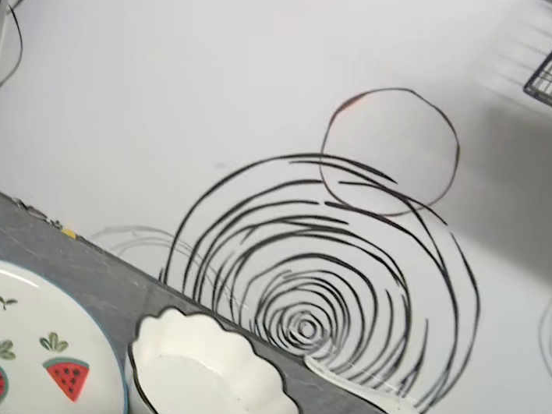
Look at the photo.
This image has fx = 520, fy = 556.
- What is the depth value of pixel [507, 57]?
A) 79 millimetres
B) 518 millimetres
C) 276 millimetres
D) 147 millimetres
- B) 518 millimetres
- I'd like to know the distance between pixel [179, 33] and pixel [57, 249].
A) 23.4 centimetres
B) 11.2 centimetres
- A) 23.4 centimetres
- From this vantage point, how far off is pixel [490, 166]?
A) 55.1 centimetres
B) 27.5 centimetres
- A) 55.1 centimetres
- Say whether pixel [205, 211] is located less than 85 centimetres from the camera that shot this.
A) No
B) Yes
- B) Yes
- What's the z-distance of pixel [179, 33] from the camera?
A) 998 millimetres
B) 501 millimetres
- B) 501 millimetres
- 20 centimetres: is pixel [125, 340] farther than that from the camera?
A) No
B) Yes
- B) Yes
